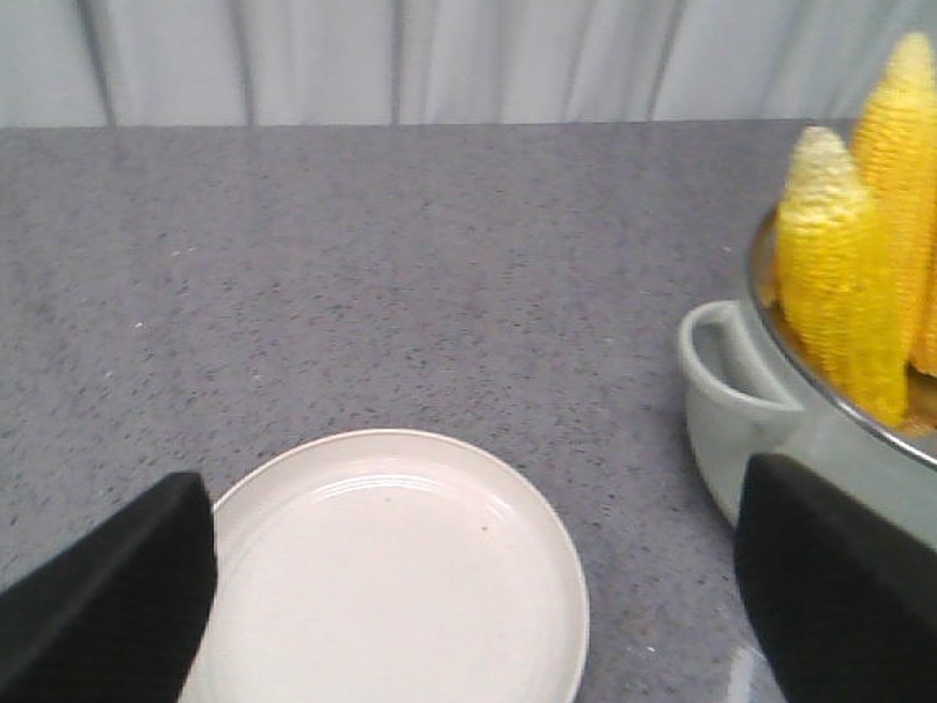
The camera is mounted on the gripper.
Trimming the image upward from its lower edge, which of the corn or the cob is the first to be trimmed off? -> the corn
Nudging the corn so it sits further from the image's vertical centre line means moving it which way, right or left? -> right
